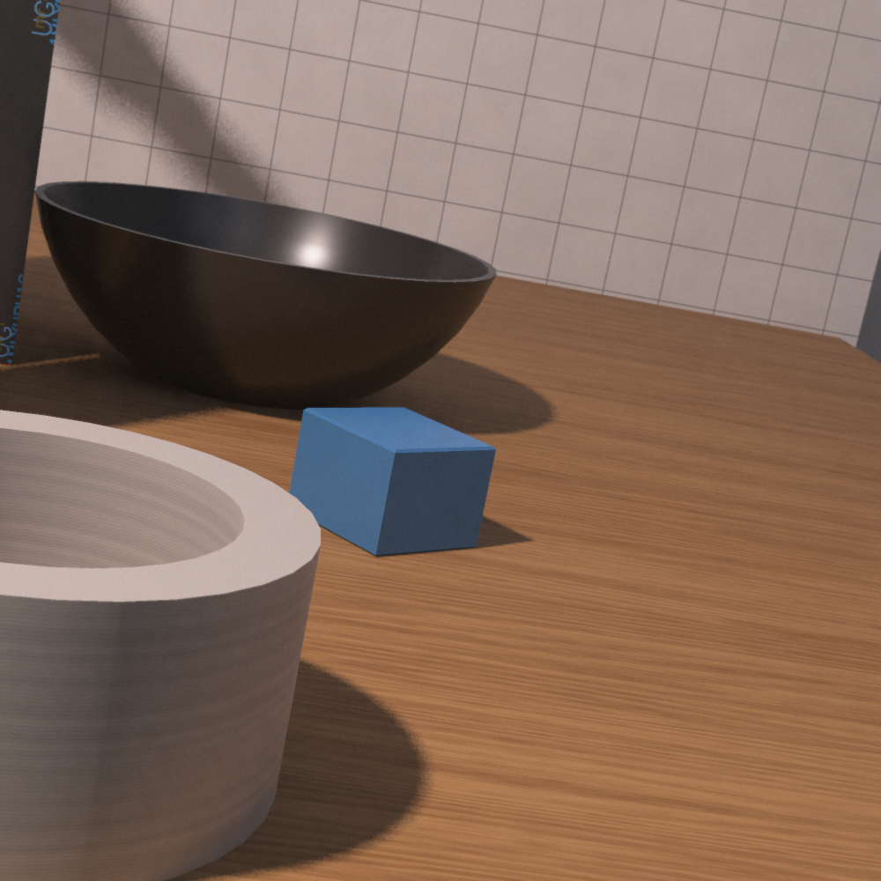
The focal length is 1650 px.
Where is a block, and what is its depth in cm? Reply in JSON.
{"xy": [391, 479], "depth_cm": 43.6}
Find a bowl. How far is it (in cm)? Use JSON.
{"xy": [253, 302], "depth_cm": 53.1}
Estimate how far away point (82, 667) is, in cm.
24.0
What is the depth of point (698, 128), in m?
1.044
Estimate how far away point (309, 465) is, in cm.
46.0
